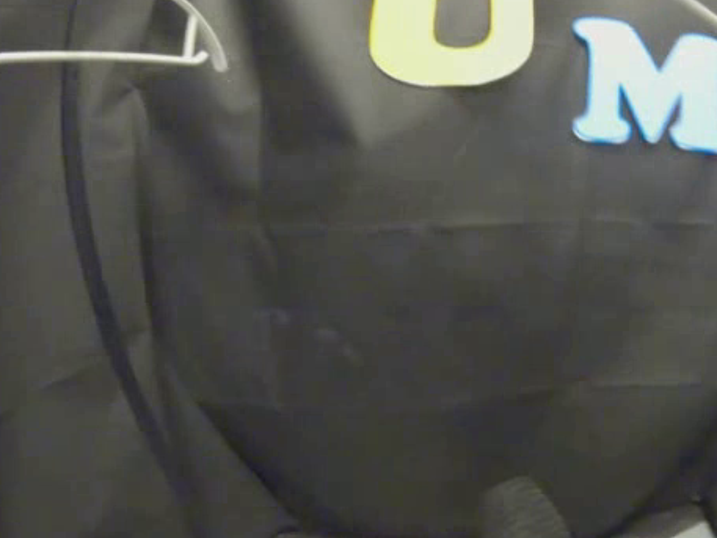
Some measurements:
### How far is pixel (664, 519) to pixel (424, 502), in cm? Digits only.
54.9

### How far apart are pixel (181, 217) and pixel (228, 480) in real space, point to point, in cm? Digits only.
61.8

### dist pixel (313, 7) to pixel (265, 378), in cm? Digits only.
81.6

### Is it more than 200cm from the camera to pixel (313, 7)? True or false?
false

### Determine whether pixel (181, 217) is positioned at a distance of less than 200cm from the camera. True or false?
true

